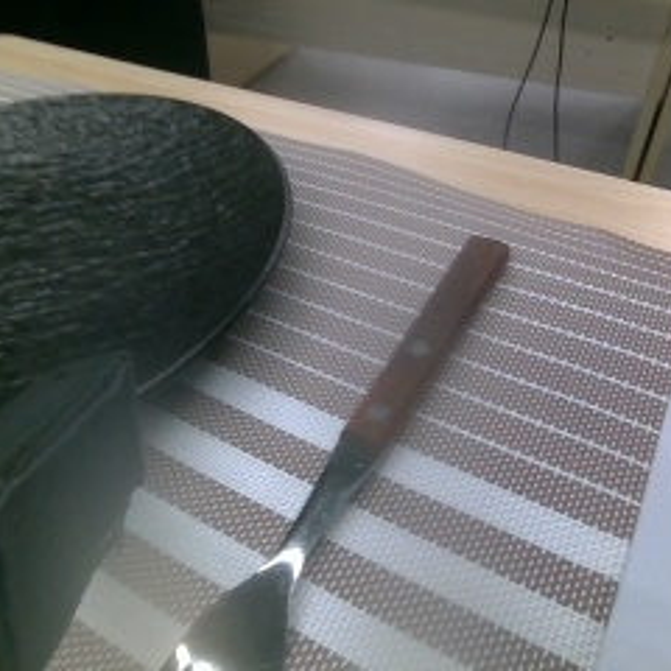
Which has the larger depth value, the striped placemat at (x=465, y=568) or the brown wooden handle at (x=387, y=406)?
The brown wooden handle.
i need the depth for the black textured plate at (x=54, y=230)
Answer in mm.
237 mm.
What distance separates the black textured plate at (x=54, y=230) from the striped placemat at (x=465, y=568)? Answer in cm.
19.7 cm.
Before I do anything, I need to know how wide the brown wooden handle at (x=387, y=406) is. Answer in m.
0.014 m.
